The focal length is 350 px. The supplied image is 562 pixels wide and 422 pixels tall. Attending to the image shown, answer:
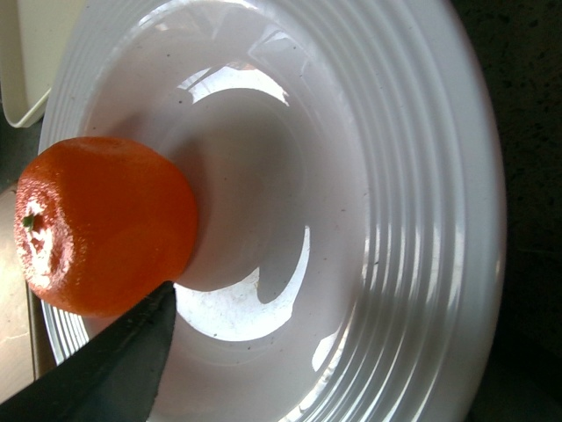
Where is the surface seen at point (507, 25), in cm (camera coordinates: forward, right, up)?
(8.6, 5.6, 4.7)

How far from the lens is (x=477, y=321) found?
2.44 inches

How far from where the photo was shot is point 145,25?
0.433 feet

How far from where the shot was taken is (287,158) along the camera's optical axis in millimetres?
119

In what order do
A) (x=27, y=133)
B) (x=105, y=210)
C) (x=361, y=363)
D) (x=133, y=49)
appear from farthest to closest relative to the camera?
(x=27, y=133), (x=133, y=49), (x=105, y=210), (x=361, y=363)

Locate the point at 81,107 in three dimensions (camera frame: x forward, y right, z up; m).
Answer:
(0.163, -0.094, 0.050)

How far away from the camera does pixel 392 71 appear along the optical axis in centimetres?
6.9

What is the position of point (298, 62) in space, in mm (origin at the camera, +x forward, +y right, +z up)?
(98, 5, 43)

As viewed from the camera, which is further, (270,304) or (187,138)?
(187,138)

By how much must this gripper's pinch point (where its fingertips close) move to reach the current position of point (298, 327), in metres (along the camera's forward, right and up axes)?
(0.015, -0.002, -0.015)

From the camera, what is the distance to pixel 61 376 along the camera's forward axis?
63 mm

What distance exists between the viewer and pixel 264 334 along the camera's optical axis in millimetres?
126

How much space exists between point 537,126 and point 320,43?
0.184ft

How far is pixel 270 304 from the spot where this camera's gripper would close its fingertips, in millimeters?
29

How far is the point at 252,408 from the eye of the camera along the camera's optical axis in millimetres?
116

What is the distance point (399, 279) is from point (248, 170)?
0.073 meters

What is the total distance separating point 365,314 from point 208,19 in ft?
0.345

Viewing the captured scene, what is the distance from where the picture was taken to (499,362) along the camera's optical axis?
0.076 m

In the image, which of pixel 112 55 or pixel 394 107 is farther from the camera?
pixel 112 55

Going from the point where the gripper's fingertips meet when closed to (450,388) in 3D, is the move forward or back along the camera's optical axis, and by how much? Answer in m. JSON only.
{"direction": "back", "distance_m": 0.035}

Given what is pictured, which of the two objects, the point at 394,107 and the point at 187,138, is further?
the point at 187,138

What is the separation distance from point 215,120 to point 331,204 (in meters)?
0.061

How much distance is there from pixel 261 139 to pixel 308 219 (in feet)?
0.113

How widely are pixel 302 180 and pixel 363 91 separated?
44 mm

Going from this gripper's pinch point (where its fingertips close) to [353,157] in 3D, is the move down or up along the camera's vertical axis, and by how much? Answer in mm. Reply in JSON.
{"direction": "up", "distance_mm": 36}

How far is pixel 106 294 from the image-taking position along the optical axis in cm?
11.7

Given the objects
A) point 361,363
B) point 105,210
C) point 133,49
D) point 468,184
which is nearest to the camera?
point 468,184
